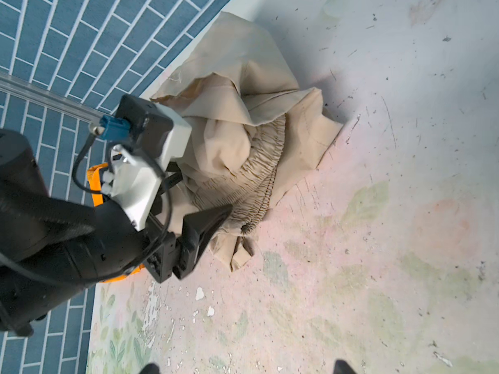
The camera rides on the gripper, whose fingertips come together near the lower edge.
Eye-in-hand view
From the wrist camera view, how far is the cloth at (263, 135) from the fingertips?
A: 0.750 m
B: 0.217 m
C: 0.403 m
-> B
